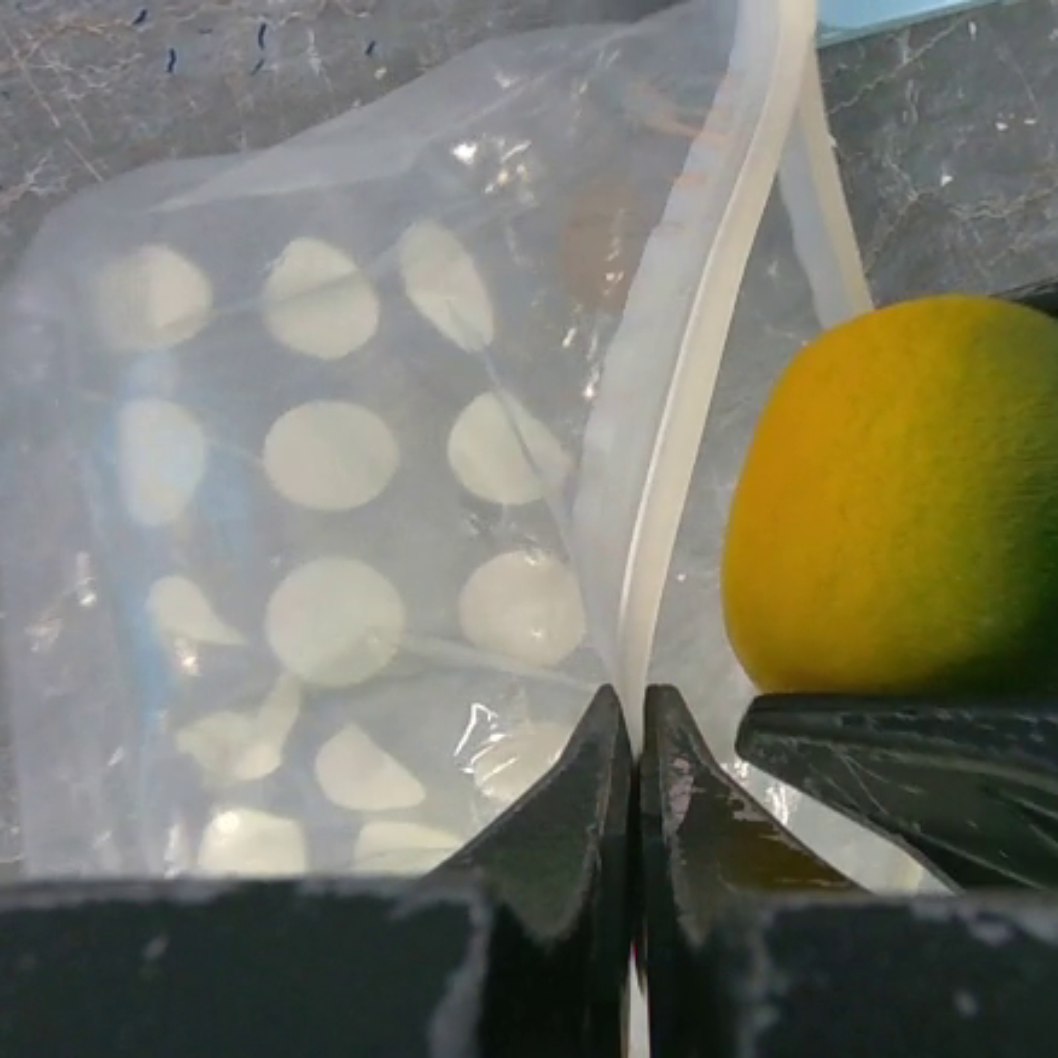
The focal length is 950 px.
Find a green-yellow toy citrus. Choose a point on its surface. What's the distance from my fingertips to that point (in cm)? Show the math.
Where the fingertips would meet: at (637, 700), depth ≈ 14.9 cm
Green-yellow toy citrus: at (945, 481), depth ≈ 12.0 cm
Forward = object depth − fingertip depth = 12.0 − 14.9 = -2.9 cm
Right of the fingertips ≈ 4.0 cm
Down from the fingertips ≈ -3.1 cm
Distance = √(forward² + right² + down²) = √((-2.9)² + 4.0² + (-3.1)²) = 5.8 cm
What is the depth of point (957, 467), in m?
0.120
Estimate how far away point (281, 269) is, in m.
0.302
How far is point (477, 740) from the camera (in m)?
0.349
